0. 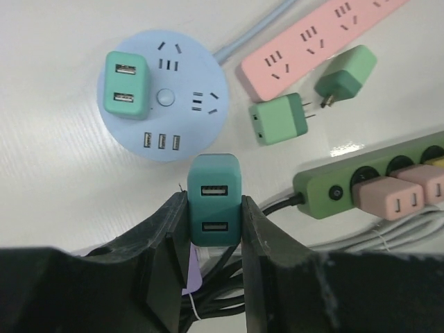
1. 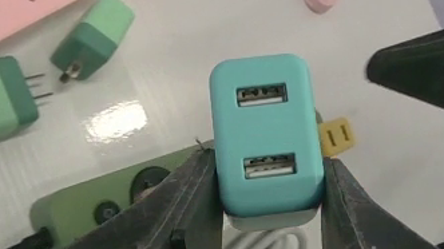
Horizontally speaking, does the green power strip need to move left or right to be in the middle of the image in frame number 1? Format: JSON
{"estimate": "right"}
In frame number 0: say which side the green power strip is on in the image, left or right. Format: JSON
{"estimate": "right"}
